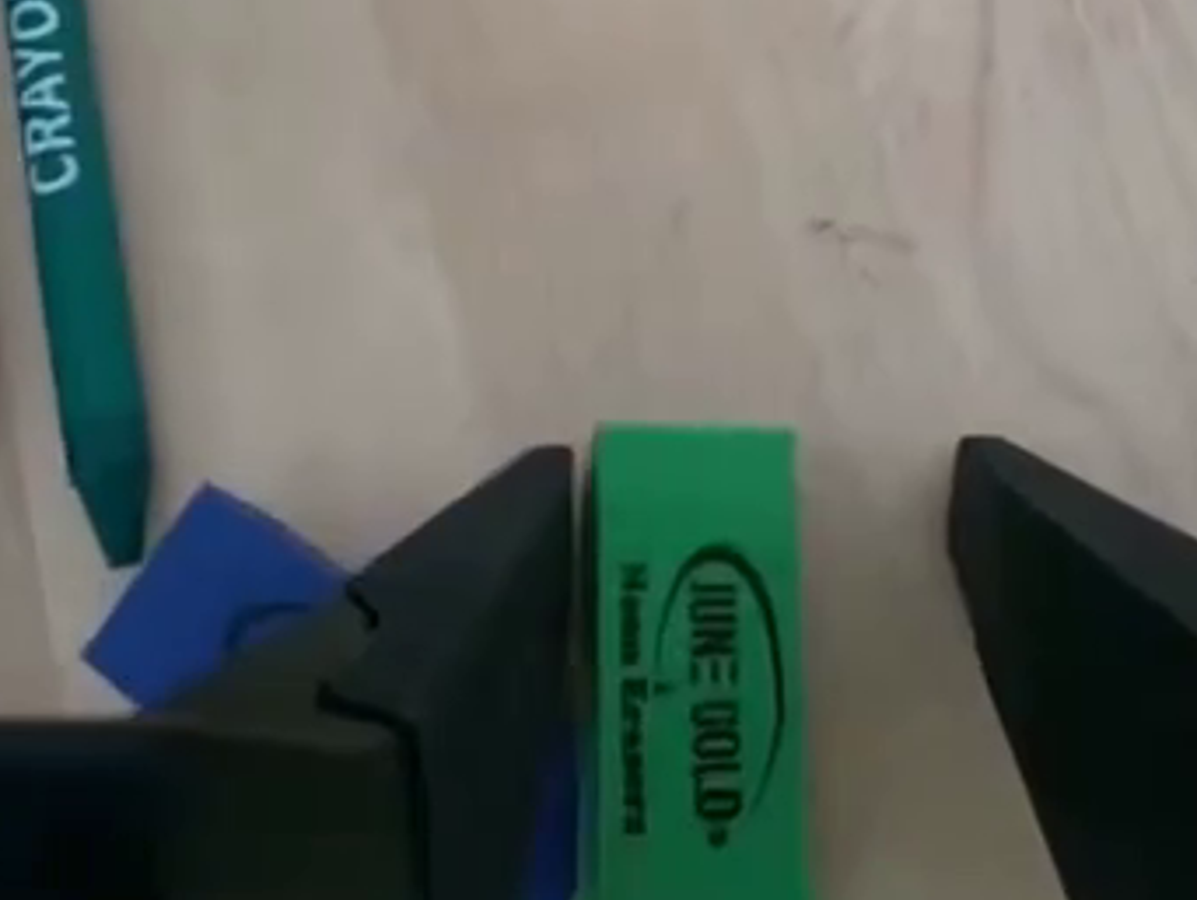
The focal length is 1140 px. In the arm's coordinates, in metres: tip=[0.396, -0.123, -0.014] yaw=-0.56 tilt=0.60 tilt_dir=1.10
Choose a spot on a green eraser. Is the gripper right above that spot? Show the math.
Green eraser: at (691, 656)
Where the gripper would land: (766, 486)
Offset right in the image ≈ -0.007 m
Offset up in the image ≈ -0.015 m
Image right, in the arm's axes = (cos(yaw), sin(yaw)) = (cos(-0.56), sin(-0.56)) = (0.847, -0.531)
Image up, in the arm's axes = (-sin(yaw), cos(yaw)) = (0.531, 0.847)
Move = offset right · image right + offset up · image up = -0.007 · (0.847, -0.531) + (-0.015) · (0.531, 0.847) = (-0.014, -0.009) m
New position = tip + move = (0.396, -0.123) + (-0.014, -0.009) = (0.382, -0.132) m
Length of the move = √((-0.014)² + (-0.009)²) = 0.017 m
Lined up (within 0.02 m)? 0.017 < 0.02, so yes
